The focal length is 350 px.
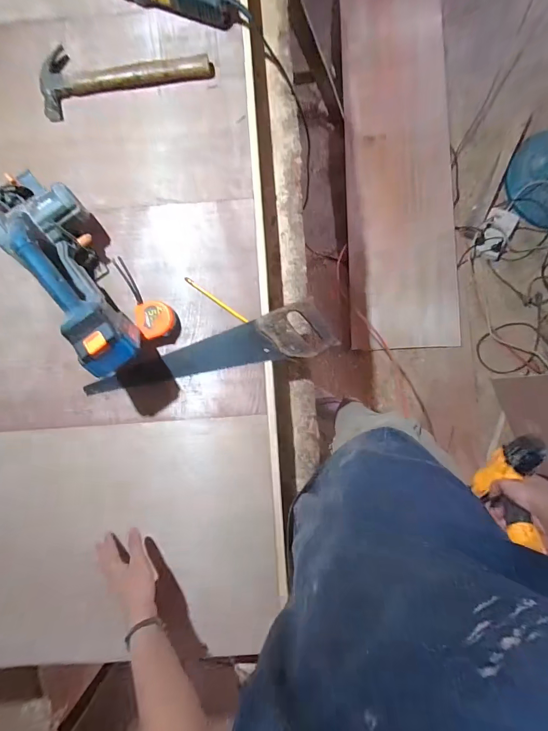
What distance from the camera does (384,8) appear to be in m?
1.459

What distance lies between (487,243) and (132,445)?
1498 mm

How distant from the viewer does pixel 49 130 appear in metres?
0.697

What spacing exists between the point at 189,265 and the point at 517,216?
1436 millimetres

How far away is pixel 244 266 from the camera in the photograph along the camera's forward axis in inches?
27.01

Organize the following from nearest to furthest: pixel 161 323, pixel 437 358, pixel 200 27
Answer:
pixel 161 323
pixel 200 27
pixel 437 358

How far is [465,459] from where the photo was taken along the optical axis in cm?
133.5

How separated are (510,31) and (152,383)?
6.459ft

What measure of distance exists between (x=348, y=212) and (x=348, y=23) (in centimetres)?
83.2

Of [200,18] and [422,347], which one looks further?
[422,347]

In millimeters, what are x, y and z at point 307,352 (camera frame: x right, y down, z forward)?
(62, -24, 649)

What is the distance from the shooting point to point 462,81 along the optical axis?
1469mm

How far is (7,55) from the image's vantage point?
28.11 inches

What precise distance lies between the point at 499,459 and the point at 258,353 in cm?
50.3

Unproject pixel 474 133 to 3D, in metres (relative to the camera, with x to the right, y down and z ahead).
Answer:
(0.852, -0.987, 1.496)

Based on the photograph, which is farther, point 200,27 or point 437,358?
point 437,358

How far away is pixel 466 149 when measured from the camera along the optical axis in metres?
1.502

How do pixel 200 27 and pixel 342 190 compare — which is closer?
pixel 200 27

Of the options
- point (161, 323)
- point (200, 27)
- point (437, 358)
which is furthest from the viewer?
point (437, 358)

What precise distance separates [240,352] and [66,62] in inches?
27.29

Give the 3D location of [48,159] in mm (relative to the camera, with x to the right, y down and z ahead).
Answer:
(-443, -405, 689)

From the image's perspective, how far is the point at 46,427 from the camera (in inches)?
26.98

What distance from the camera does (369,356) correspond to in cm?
143.7
